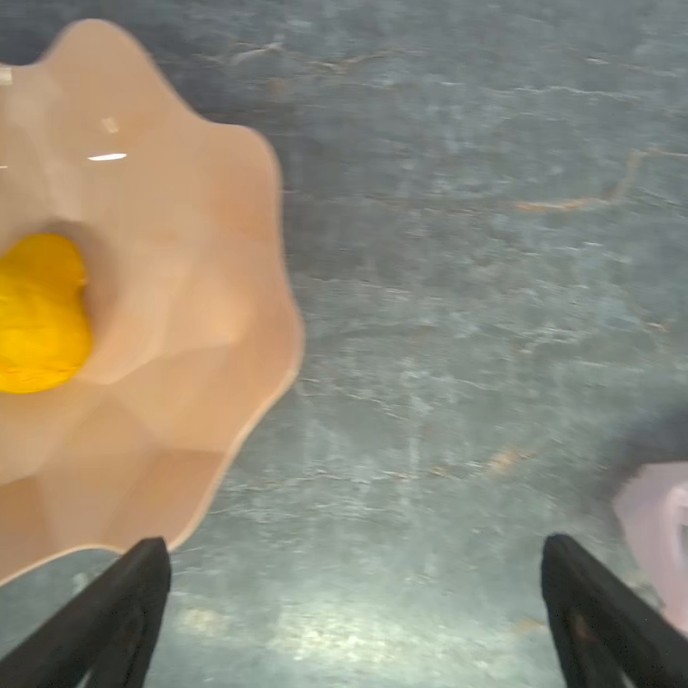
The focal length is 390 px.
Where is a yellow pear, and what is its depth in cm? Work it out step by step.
Location: (10, 316)
Opposite edges: (2, 256), (17, 394)
Apparent size = sqrt((17 - 2)^2 + (394 - 256)^2) = 139 px
Real size: about 6.7 cm
Depth = focal length * real size / apparent size = 390 * 6.7 / 139 = 18.8 cm
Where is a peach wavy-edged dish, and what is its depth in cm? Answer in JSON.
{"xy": [206, 420], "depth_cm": 21.5}
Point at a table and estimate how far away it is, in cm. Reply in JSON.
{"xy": [534, 253], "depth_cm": 27.7}
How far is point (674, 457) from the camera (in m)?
0.275
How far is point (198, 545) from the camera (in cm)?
24.0
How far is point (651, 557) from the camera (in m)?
0.227
